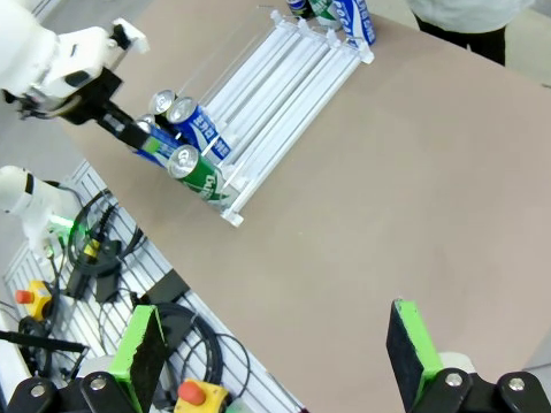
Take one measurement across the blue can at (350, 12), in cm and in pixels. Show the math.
Actual size ≈ 4.9 cm
Edge pixels: (338, 17), (366, 7)
Apparent size = sqrt((366 - 338)^2 + (17 - 7)^2) = 30 px
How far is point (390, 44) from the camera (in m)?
0.705
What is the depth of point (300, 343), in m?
0.555
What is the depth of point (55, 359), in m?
0.876
